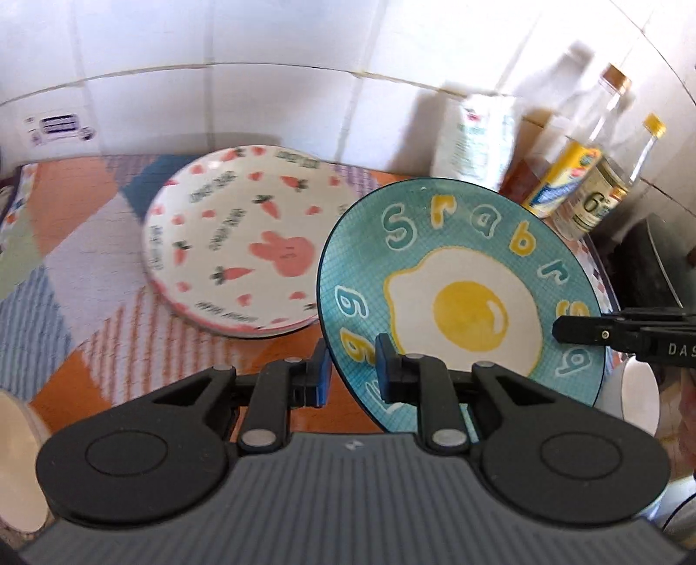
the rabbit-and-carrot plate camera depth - 276 mm
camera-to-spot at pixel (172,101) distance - 270 mm
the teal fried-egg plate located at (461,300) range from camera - 199 mm
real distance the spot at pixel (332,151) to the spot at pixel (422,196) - 184 mm
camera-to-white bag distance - 307 mm
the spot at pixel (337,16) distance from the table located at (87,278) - 337 mm
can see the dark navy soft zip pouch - False
